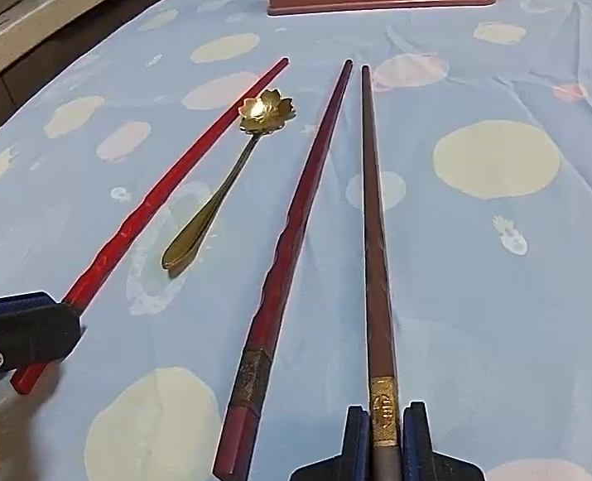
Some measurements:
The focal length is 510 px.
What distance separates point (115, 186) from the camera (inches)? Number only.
9.7
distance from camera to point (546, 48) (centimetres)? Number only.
26.4
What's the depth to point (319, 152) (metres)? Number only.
0.220
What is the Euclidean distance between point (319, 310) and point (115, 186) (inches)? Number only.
5.6
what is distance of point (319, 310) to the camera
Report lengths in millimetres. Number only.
156
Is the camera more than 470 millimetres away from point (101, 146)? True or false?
false
